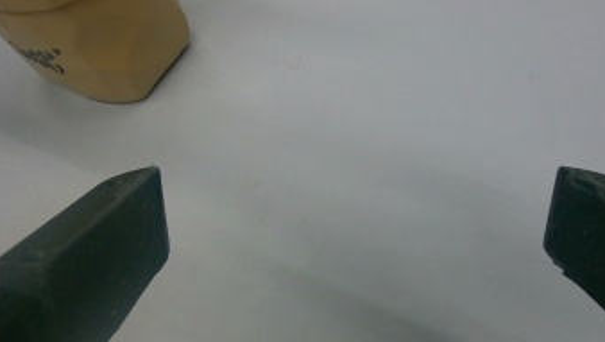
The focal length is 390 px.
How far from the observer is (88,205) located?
7.3cm

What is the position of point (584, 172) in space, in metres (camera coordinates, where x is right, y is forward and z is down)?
(0.058, 0.077, 0.000)

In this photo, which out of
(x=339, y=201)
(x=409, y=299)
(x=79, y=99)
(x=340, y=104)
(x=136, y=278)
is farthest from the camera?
(x=79, y=99)

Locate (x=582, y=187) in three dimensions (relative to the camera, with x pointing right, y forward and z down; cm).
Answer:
(5.6, 7.5, 0.3)

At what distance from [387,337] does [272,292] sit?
0.136 feet

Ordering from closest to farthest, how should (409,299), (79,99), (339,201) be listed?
(409,299)
(339,201)
(79,99)

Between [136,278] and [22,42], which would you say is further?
[22,42]

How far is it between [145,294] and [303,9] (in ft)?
0.52

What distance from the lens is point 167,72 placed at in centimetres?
20.0

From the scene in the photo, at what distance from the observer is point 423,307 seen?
13.0 cm

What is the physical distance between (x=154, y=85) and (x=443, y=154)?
0.468ft

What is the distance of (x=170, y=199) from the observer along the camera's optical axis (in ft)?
0.54

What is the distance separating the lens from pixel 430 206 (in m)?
0.15

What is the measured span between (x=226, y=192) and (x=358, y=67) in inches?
3.39

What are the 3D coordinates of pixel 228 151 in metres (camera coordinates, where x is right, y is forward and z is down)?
(-0.032, 0.172, -0.009)

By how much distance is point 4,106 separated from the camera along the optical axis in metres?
0.20

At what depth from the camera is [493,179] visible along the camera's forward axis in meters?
0.15

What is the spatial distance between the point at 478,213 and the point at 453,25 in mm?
101

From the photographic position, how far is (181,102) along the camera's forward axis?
0.19 metres

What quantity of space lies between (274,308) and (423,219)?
0.06 meters

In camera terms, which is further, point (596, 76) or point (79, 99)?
point (79, 99)

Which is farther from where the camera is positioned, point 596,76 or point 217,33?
point 217,33

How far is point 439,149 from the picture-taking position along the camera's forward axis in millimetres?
158
